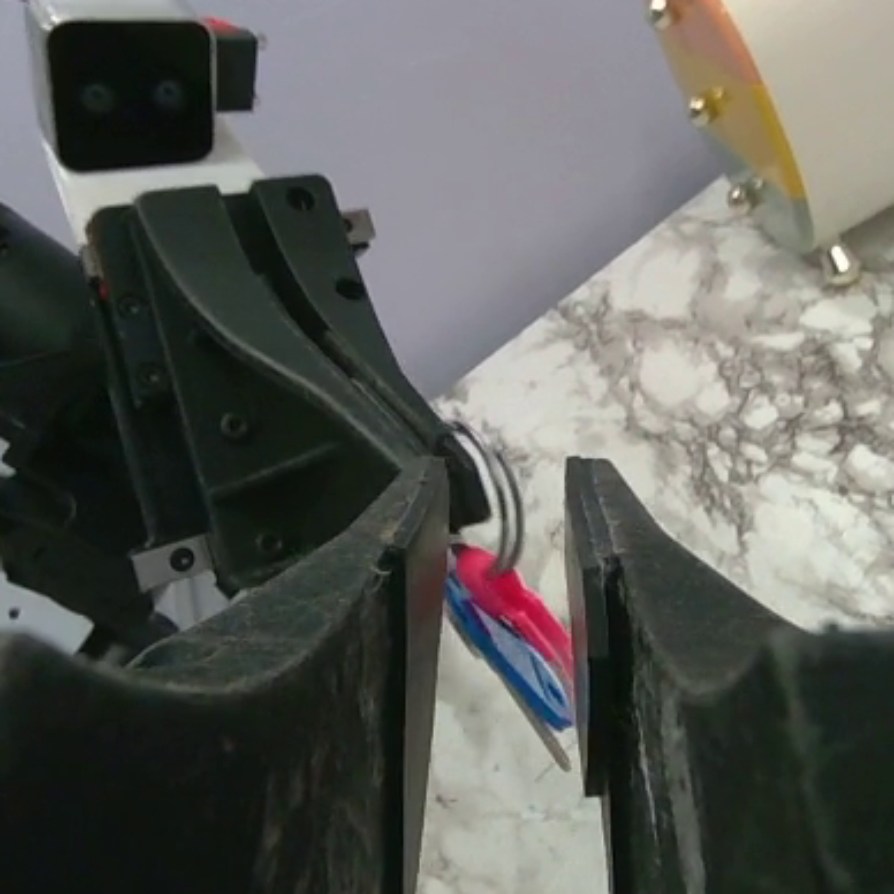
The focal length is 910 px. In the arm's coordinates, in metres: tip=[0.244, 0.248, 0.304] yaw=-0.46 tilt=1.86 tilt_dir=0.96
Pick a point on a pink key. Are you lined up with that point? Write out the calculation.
Pink key: pixel (526, 604)
Going straight down, the gripper lands: below the image
Offset right in the image: about -0.011 m
Offset up in the image: about -0.002 m
Image right, in the arm's axes = (cos(yaw), sin(yaw)) = (cos(-0.46), sin(-0.46)) = (0.896, -0.444)
Image up, in the arm's axes = (-sin(yaw), cos(yaw)) = (0.444, 0.896)
Move = offset right * image right + offset up * image up = -0.011 * (0.896, -0.444) + (-0.002) * (0.444, 0.896) = (-0.011, 0.003) m
New position = tip + move = (0.244, 0.248) + (-0.011, 0.003) = (0.233, 0.251) m
Length of the move = sqrt((-0.011)^2 + 0.003^2) = 0.011 m
Lined up (within 0.02 m)? 0.011 < 0.02, so yes
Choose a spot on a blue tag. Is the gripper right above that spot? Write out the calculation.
Blue tag: pixel (503, 648)
Going straight down, the gripper lands: below the image
Offset right in the image: about -0.020 m
Offset up in the image: about -0.002 m
Image right, in the arm's axes = (cos(yaw), sin(yaw)) = (cos(-0.46), sin(-0.46)) = (0.896, -0.444)
Image up, in the arm's axes = (-sin(yaw), cos(yaw)) = (0.444, 0.896)
Move = offset right * image right + offset up * image up = -0.020 * (0.896, -0.444) + (-0.002) * (0.444, 0.896) = (-0.019, 0.007) m
New position = tip + move = (0.244, 0.248) + (-0.019, 0.007) = (0.225, 0.255) m
Length of the move = sqrt((-0.019)^2 + 0.007^2) = 0.02025 m
Lined up (within 0.02 m)? 0.02025 >= 0.02, so no
